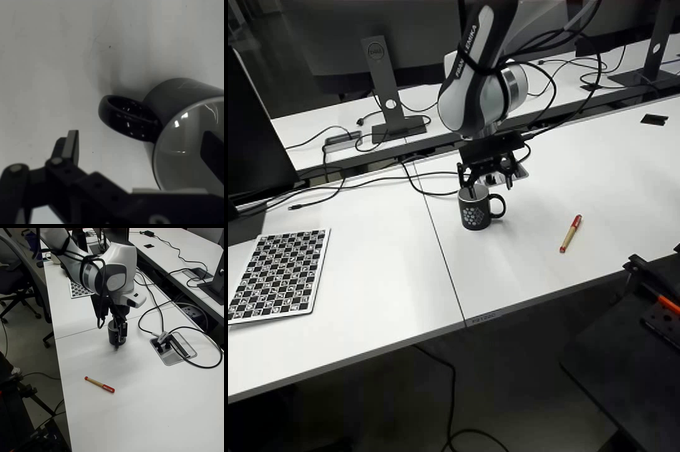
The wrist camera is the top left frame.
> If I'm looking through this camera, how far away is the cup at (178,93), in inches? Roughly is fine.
Roughly 7 inches.
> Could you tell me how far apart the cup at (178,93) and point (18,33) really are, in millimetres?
Roughly 163 millimetres in a straight line.
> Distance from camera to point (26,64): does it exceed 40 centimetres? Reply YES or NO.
NO
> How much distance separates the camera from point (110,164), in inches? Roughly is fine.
Looks like 10 inches.
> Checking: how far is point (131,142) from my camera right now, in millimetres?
The depth is 249 millimetres.
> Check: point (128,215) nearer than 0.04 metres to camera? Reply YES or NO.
NO
